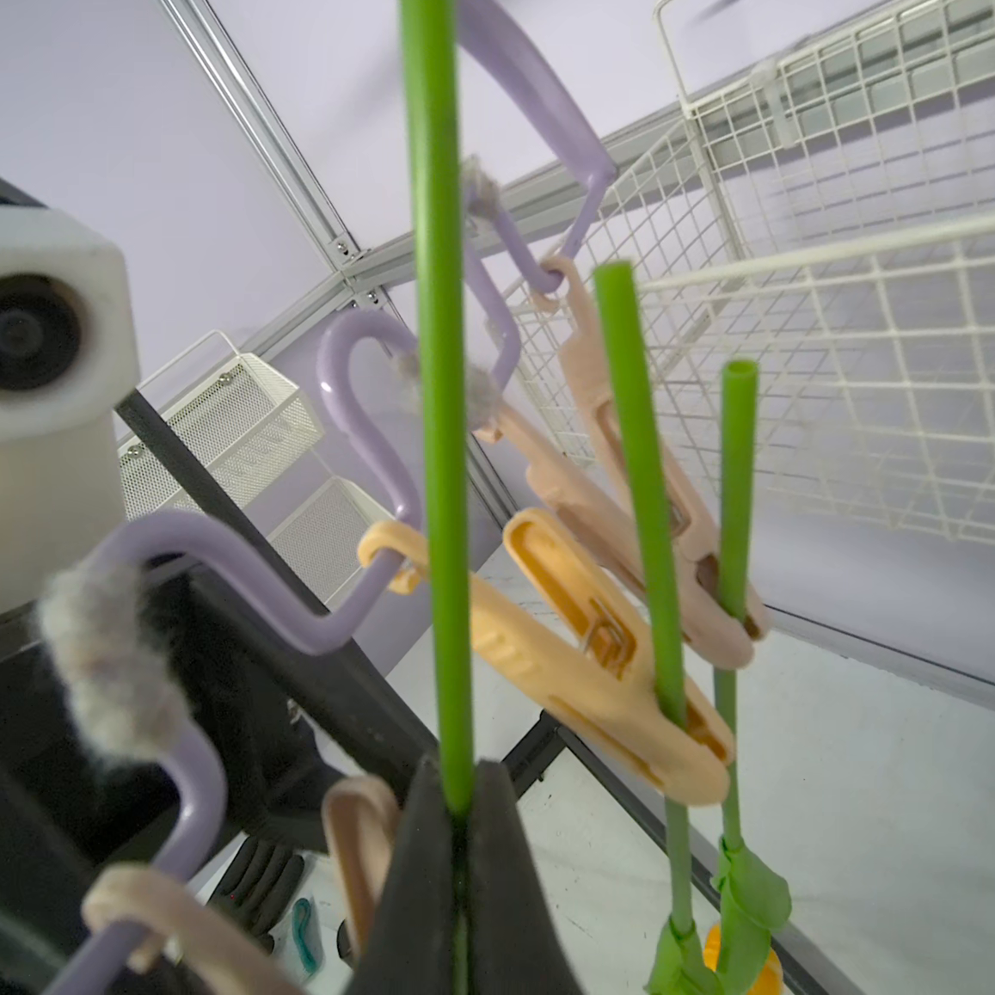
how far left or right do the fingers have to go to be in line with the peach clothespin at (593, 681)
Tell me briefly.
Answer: Roughly 2 cm right.
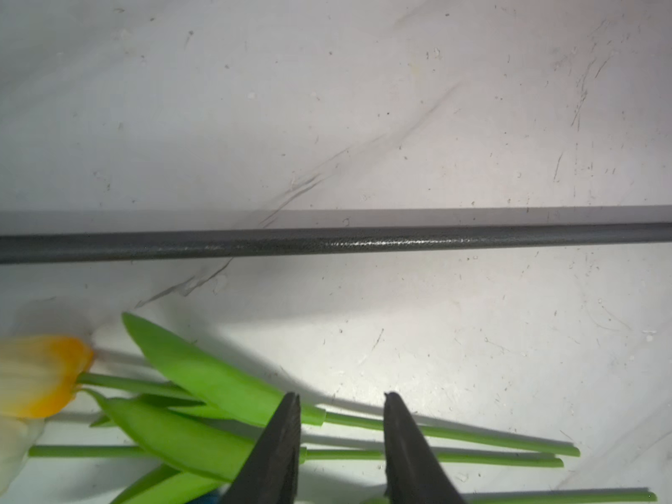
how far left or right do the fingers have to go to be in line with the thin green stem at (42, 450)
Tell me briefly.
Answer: Roughly 15 cm left.
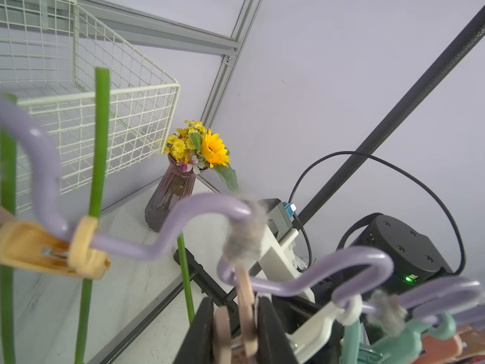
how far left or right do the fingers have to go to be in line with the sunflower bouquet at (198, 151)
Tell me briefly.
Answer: Roughly 7 cm left.
